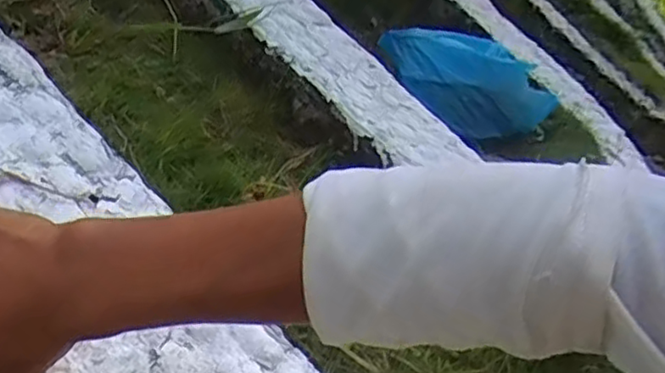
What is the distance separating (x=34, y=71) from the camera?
1.672ft

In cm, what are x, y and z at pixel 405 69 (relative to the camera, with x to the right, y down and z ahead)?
(11.4, -18.2, 101.5)

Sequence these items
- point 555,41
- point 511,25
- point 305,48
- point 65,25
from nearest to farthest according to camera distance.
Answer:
point 65,25, point 305,48, point 511,25, point 555,41

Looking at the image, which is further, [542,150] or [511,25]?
[511,25]

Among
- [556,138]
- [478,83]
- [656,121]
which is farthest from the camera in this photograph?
[656,121]

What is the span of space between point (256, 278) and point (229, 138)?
43.0 centimetres

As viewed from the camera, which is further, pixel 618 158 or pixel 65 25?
pixel 618 158

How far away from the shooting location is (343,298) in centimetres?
25.1

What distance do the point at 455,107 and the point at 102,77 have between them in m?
0.569

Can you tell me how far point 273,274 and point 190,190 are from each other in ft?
1.105

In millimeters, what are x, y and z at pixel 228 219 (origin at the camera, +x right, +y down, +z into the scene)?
(-41, 13, 260)

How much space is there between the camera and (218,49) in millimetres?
744

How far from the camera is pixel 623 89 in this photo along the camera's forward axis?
5.132 ft

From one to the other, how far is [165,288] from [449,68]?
2.649 feet

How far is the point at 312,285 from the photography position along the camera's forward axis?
252 mm

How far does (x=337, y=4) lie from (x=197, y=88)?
0.647 m

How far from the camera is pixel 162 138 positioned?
587 millimetres

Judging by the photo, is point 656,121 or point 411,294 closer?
point 411,294

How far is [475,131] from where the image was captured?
3.415ft

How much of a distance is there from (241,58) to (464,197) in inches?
21.40

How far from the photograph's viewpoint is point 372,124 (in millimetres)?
727

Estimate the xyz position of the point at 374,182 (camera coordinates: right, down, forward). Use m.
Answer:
(0.017, -0.002, 0.257)

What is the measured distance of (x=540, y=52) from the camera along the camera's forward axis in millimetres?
1298
